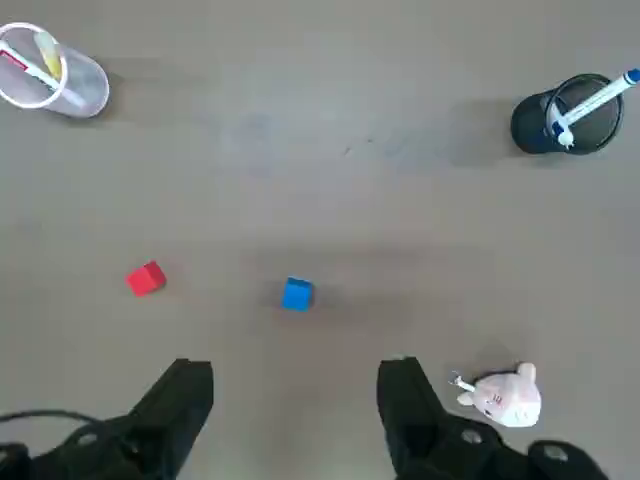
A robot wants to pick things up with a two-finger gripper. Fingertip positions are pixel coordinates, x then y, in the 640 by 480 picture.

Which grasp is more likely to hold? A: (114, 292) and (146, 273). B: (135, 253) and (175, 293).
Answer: B

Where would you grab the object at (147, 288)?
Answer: [[141, 257], [161, 292]]

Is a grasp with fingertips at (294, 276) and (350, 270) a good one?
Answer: No

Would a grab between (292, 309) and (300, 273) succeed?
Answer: Yes

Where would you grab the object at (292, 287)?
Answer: [[278, 287], [316, 296]]

